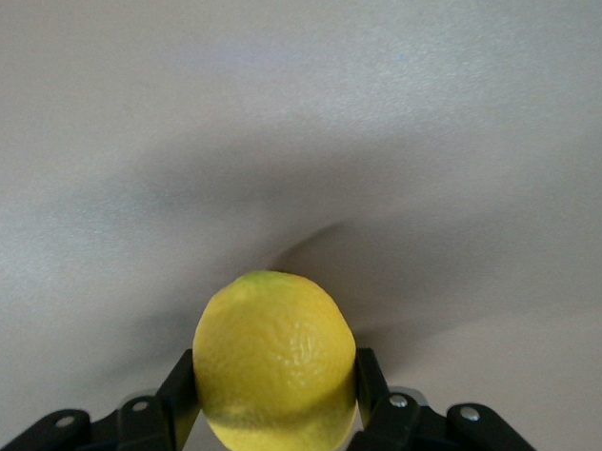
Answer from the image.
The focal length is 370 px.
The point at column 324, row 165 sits 16.3 centimetres from the camera.
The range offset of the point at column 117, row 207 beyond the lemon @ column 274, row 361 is 5.3 centimetres.
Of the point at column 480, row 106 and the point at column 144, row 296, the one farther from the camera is the point at column 144, row 296.
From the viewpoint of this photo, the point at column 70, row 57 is 16.2 centimetres away.
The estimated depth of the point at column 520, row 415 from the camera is 18.3 centimetres.
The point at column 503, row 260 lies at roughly 16.6 centimetres from the camera.
